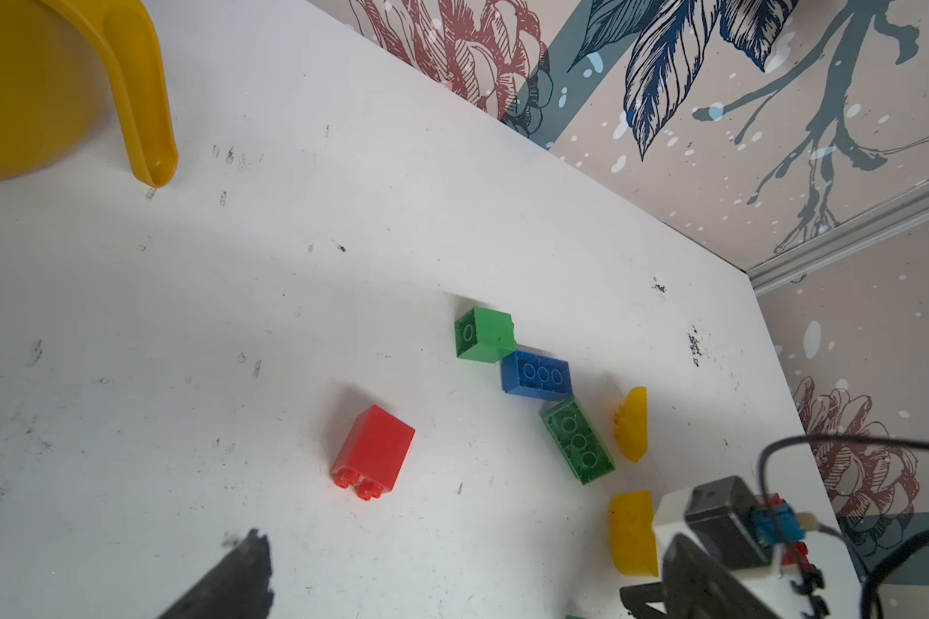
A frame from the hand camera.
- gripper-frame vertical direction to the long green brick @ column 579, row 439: down
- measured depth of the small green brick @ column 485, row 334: 321 mm
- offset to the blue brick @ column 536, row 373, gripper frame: 63 mm to the right / 106 mm down / 233 mm forward
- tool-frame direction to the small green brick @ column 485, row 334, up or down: down
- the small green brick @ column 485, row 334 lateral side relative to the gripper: right
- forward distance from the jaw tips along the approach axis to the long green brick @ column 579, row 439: 207 mm
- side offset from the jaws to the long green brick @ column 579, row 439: 100 mm to the right
